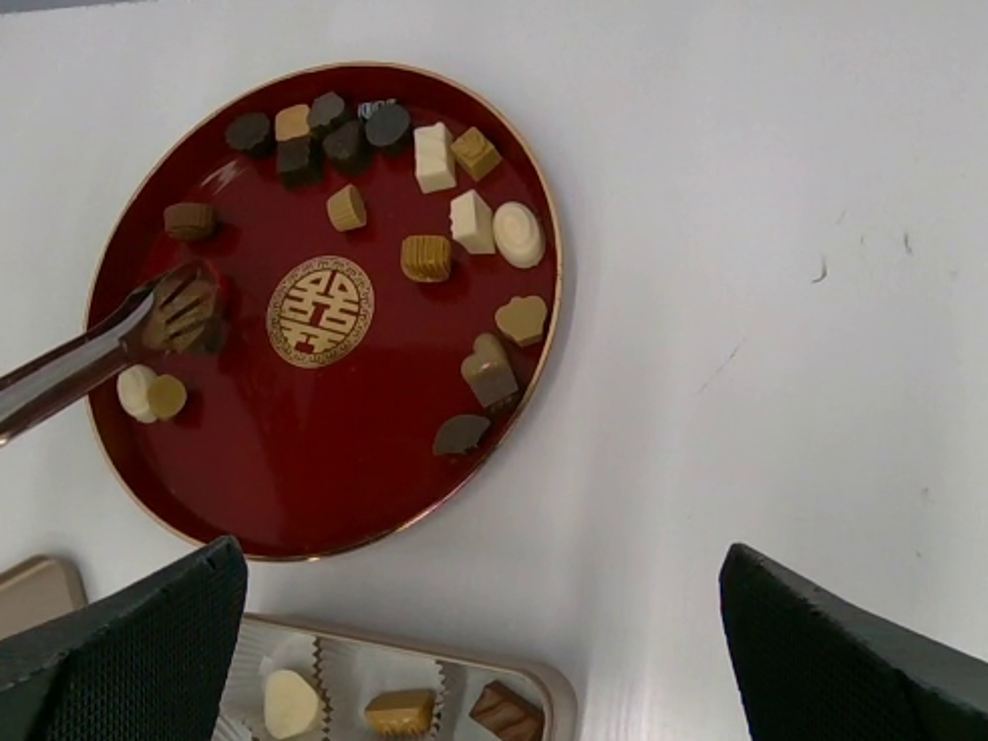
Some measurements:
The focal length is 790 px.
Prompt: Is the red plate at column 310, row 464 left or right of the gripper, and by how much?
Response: left 101 mm

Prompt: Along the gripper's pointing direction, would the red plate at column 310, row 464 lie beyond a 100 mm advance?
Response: yep

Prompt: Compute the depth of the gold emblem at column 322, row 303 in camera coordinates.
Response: around 468 mm

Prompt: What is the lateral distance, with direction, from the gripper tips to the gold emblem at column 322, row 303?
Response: left 100 mm

